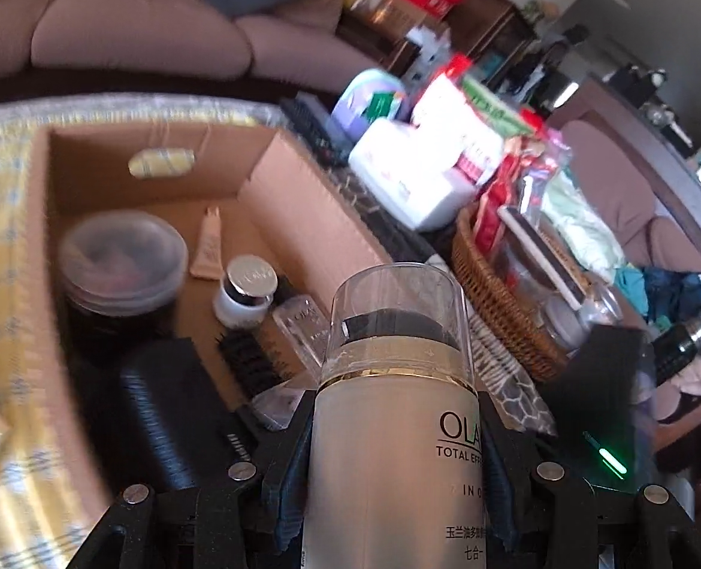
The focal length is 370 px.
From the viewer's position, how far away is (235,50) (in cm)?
82.9

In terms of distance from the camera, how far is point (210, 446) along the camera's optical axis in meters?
0.141

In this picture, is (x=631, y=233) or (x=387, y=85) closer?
(x=387, y=85)

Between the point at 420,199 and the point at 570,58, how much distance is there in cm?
355.9

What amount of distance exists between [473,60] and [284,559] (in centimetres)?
257.1

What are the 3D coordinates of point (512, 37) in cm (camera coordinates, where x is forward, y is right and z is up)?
(197.2, 105.5, 175.6)

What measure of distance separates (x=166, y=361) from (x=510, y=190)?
1.509ft

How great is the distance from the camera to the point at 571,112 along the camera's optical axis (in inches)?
60.03

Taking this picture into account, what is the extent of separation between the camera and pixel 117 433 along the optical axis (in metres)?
0.124

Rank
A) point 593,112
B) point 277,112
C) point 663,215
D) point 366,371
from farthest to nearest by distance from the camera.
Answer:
1. point 593,112
2. point 663,215
3. point 277,112
4. point 366,371

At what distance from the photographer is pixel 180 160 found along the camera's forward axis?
0.940 feet

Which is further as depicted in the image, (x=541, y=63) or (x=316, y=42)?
(x=541, y=63)

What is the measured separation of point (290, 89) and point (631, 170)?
145.1 centimetres

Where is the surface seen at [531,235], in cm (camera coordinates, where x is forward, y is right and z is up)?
(42.3, 22.6, 6.5)

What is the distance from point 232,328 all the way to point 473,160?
16.41 inches

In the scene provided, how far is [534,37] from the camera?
200.9 cm

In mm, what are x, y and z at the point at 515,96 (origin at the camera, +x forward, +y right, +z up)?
(2519, 1289, 1569)

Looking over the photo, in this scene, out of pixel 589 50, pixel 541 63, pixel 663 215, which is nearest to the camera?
pixel 663 215

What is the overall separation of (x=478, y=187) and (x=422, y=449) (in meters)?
0.509

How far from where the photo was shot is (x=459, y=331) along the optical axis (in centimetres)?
11.2

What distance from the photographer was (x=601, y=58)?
2530 millimetres

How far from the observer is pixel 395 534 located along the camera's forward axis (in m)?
0.069

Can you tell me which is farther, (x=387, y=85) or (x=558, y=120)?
(x=558, y=120)
